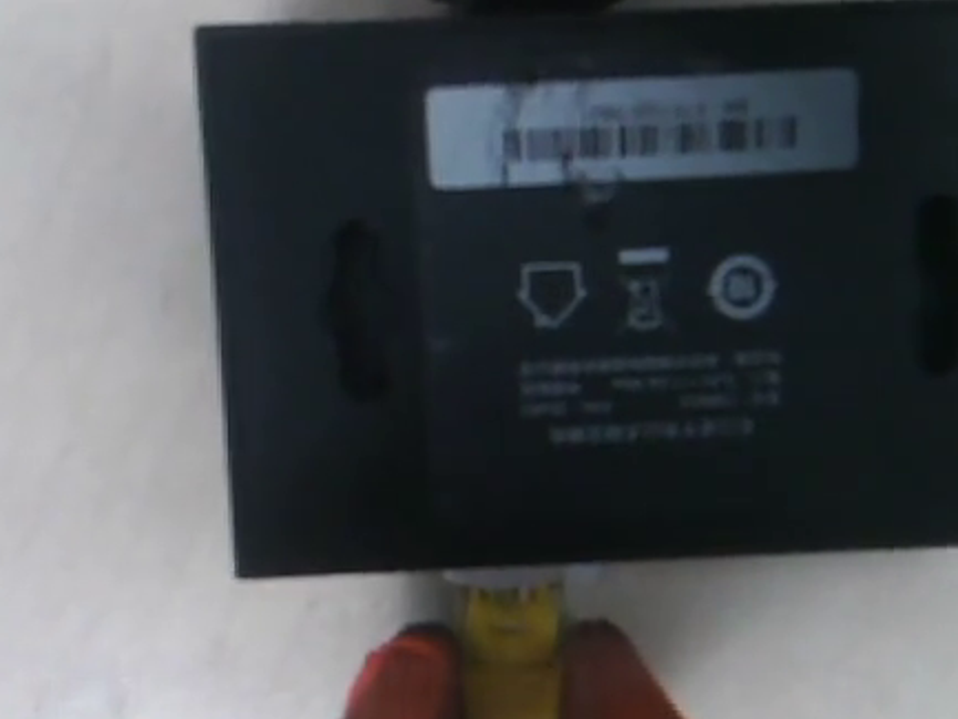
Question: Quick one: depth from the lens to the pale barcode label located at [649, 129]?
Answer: Approximately 8.8 cm.

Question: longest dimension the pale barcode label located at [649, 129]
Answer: Approximately 3.5 cm.

